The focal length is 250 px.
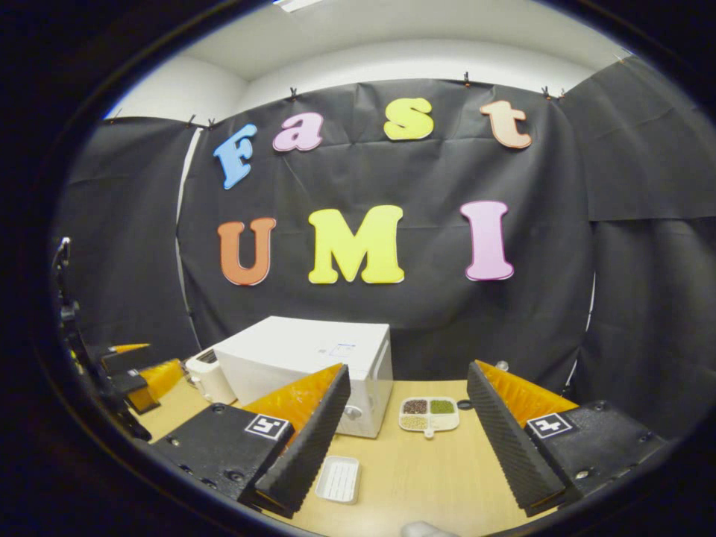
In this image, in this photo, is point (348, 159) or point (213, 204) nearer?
point (348, 159)

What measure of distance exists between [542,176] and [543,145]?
0.163 metres

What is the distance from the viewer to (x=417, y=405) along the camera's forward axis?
55.8cm

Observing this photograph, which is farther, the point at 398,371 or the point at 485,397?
the point at 398,371

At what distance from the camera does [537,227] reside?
2.170 ft

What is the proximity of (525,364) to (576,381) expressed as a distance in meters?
0.322

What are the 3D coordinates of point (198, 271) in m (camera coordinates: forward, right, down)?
(1.108, -0.899, 0.009)

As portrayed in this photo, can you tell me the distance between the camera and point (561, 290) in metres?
0.642

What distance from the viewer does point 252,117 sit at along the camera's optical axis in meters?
0.911

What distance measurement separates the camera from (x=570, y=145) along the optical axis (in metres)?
0.548

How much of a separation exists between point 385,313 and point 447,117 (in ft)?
3.016

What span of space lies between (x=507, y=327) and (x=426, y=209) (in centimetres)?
57.9

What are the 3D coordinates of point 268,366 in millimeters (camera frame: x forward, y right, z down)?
(475, -213, 245)

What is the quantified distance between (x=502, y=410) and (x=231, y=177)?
129.1cm

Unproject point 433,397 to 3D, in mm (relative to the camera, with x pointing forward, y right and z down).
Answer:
(585, 206, 432)

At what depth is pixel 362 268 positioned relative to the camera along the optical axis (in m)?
0.882

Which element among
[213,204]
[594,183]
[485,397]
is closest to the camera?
[485,397]

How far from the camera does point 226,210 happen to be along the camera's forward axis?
1.015 m

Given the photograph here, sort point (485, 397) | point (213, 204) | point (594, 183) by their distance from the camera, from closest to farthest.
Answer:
point (485, 397)
point (594, 183)
point (213, 204)

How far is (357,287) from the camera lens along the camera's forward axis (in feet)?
2.886

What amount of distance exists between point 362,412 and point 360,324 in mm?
314

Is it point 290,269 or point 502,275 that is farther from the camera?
point 290,269

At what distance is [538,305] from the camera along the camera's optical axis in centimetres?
67.9
